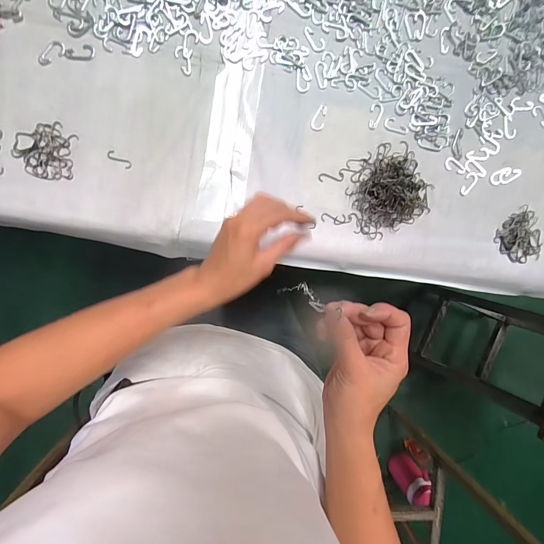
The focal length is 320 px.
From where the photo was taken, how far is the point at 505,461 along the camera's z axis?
1.397 m

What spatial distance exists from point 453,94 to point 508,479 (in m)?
1.673

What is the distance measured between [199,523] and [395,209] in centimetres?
42.1

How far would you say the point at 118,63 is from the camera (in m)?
0.414

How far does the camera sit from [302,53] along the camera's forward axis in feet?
1.452

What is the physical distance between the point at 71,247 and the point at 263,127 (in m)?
1.134

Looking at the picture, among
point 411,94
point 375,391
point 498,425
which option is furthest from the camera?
point 498,425

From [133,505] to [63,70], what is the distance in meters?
0.491

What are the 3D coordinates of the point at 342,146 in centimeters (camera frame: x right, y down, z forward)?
(10.1, -18.1, 45.9)

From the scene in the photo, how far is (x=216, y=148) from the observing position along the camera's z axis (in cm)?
43.9

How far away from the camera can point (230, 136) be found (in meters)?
0.439

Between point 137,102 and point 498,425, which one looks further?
point 498,425

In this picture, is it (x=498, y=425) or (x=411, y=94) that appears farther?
(x=498, y=425)

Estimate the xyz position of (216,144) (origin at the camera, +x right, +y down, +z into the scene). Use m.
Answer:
(-0.077, -0.176, 0.438)

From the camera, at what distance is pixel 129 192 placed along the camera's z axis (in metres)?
0.423

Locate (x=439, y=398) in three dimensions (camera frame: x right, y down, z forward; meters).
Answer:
(0.680, 0.515, 1.295)

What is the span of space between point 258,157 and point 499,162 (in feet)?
1.219

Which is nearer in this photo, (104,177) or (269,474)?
(269,474)

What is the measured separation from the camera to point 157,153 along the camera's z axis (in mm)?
428

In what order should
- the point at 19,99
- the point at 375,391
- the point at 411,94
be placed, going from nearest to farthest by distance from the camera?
the point at 375,391, the point at 19,99, the point at 411,94

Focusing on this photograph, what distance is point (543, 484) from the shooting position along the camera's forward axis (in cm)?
133.7

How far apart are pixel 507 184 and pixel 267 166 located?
1.239 feet

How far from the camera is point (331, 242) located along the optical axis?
1.518 feet
